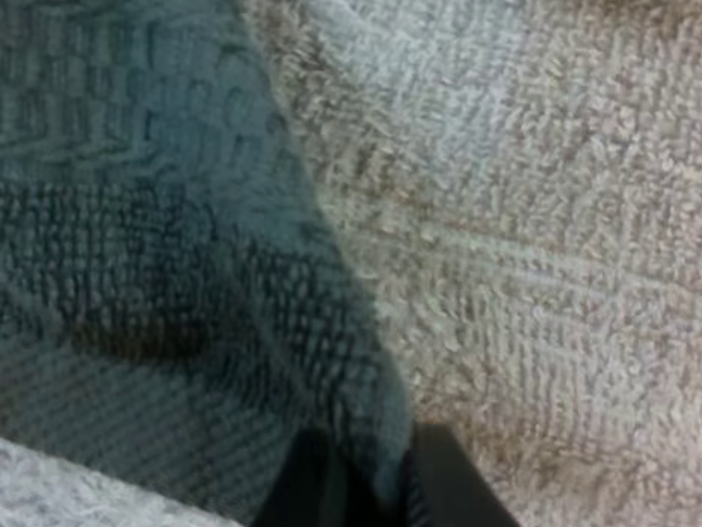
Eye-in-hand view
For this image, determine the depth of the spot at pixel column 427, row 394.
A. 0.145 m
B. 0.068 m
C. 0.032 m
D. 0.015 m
A

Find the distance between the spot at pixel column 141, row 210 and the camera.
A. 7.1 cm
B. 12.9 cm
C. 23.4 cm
B

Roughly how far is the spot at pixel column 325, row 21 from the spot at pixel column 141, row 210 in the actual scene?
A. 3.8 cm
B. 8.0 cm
A

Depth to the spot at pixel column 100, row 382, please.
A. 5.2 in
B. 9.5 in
A

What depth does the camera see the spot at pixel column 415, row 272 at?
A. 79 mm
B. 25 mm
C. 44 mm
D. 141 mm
D

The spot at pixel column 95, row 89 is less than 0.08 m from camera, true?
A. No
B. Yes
A

